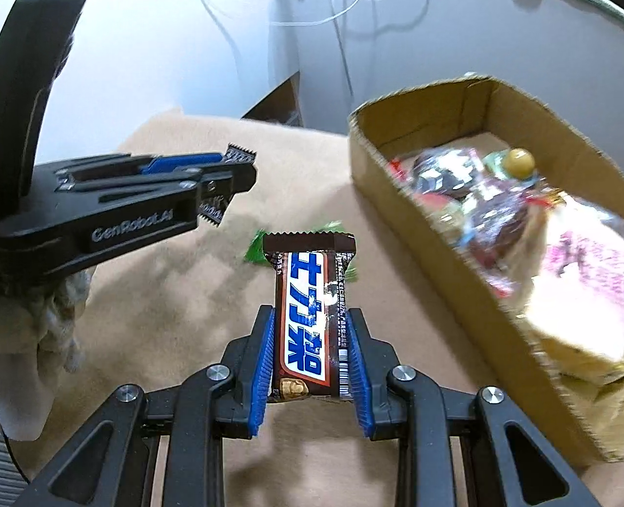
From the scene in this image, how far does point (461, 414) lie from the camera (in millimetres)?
64

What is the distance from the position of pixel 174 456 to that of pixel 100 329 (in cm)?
19.8

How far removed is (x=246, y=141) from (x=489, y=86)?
0.243 m

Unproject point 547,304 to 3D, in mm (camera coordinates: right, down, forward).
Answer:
(125, 29, 121)

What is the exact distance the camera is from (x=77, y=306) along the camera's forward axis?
4.70 inches

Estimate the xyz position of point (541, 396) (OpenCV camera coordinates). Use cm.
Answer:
(10.2, 6.5, 9.3)

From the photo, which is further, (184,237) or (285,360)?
(184,237)

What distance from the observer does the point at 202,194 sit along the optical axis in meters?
0.144

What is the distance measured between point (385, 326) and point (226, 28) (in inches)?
21.38

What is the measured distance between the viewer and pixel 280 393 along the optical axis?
0.320 ft

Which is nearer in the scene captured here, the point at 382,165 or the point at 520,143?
the point at 382,165

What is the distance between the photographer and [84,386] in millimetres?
163

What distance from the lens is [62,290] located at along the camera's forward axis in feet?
0.351

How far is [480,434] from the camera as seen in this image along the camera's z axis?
5.6 cm

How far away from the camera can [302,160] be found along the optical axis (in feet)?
0.836

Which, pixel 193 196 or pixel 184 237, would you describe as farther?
pixel 184 237

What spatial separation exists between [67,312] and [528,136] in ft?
1.161

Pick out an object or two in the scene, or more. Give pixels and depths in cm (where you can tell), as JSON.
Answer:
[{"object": "chocolate bar", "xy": [311, 317], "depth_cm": 11.0}, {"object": "cardboard box", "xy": [402, 176]}]
